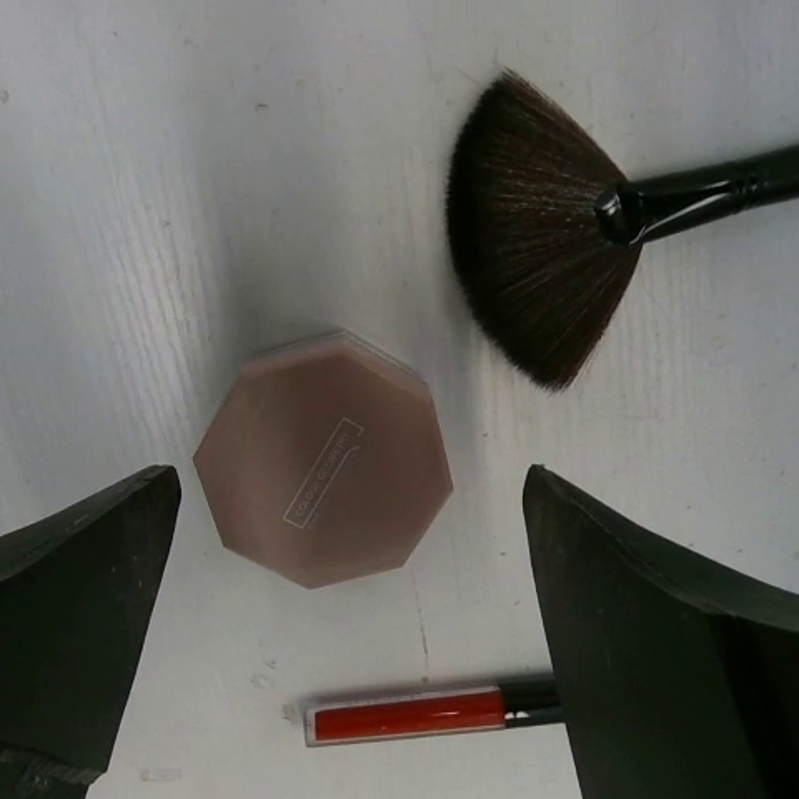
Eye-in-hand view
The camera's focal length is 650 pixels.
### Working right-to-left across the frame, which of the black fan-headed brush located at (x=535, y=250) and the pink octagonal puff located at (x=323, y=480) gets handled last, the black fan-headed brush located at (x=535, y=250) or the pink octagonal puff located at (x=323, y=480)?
the pink octagonal puff

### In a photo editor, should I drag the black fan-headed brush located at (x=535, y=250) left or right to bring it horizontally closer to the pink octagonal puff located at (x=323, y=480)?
left

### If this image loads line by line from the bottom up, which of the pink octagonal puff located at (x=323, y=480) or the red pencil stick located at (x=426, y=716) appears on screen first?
the red pencil stick

